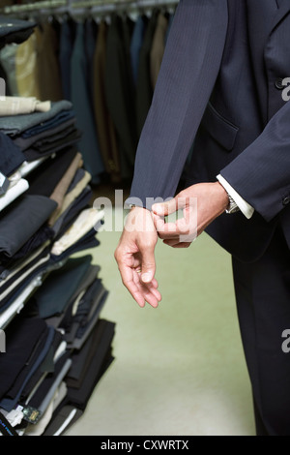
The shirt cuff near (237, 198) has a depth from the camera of 1.16 metres.
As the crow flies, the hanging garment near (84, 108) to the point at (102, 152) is 0.24 metres.
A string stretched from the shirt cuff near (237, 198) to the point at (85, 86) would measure 2.12 metres.
